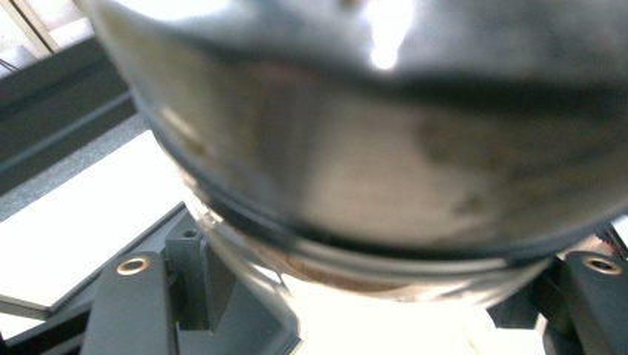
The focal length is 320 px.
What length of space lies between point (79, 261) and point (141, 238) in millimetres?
67

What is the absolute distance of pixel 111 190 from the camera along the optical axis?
403 mm

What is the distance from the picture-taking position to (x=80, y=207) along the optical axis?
0.387 m

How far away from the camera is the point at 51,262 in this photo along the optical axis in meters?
0.353

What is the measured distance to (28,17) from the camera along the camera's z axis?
4.308 feet

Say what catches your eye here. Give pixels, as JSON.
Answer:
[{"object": "brown jar", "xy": [371, 161]}]

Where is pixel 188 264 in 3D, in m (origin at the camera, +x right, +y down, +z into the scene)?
(-0.029, 0.020, 0.074)

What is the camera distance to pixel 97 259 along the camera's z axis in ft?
1.178

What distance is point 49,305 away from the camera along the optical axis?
33.3cm

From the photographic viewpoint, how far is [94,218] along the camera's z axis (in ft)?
1.256

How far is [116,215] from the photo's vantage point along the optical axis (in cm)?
38.7

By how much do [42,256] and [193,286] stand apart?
397 mm

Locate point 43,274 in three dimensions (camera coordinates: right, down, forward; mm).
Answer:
(-294, 105, 347)
